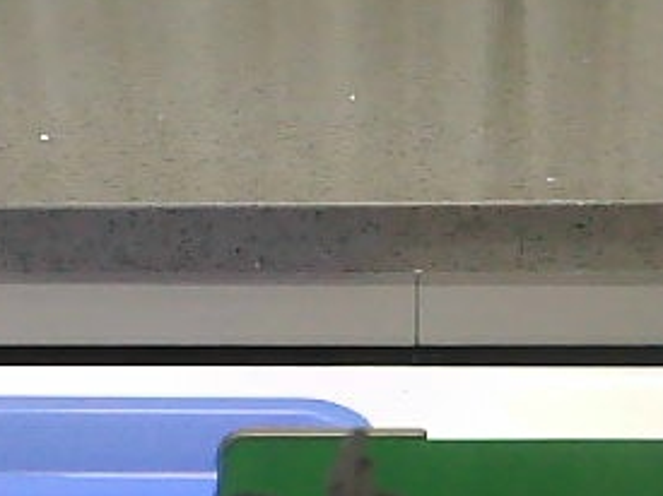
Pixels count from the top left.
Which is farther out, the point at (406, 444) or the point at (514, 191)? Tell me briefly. I'd go with the point at (514, 191).
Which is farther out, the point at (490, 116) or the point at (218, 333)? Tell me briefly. I'd go with the point at (490, 116).
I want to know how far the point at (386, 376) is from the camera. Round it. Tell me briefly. The camera is 0.63 m from the point at (386, 376).
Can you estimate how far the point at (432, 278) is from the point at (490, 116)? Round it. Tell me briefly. I'd say 0.16 m.
